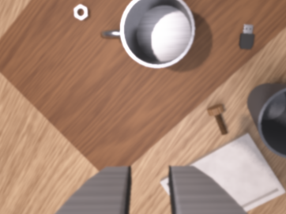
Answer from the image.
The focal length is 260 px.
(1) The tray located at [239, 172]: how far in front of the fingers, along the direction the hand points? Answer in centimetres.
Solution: 25.0 cm in the pointing direction.
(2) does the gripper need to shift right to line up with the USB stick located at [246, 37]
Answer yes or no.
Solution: yes
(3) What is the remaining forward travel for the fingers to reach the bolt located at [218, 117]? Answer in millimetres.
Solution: Roughly 265 mm.
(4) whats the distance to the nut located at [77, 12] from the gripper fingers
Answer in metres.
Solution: That's about 0.358 m.
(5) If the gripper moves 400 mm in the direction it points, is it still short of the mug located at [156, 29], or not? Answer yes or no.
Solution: no
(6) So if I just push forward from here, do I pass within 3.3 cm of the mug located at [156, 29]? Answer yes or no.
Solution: yes
